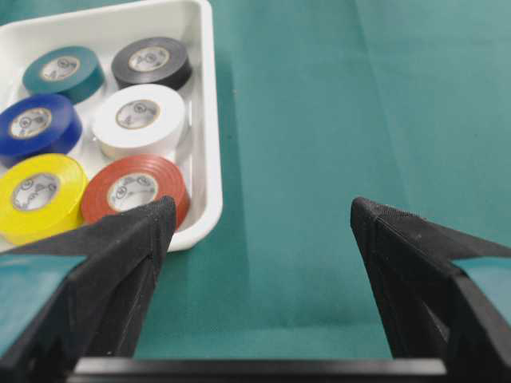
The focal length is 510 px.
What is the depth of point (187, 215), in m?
0.364
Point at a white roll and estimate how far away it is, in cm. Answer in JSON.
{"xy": [140, 120], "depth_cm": 43.8}
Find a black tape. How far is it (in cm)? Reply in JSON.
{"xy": [172, 72], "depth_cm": 44.6}
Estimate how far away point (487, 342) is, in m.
0.080
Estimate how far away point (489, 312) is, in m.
0.086
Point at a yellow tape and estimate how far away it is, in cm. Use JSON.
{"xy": [41, 191], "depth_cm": 37.5}
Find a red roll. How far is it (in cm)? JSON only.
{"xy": [133, 181], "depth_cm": 37.4}
